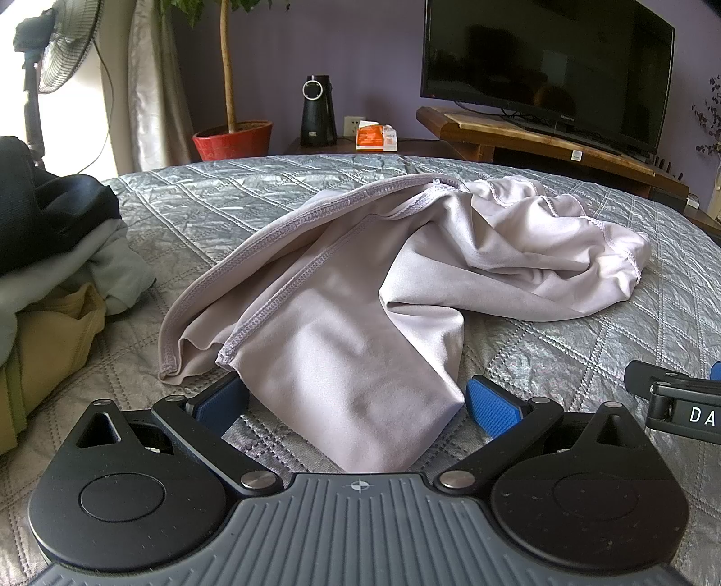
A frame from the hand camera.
Depth order question: does the spot at (557, 133) come after the spot at (412, 309) going away from the camera?
Yes.
Depth order question: does the spot at (384, 397) come after the spot at (249, 287) going away from the camera?
No.
Depth order question: does the spot at (177, 345) come after the spot at (136, 214) going away from the camera?
No.
What is the distance between the camera and the spot at (429, 405) in cm? Round it.
The z-distance from the camera to the spot at (429, 405) is 11 cm.
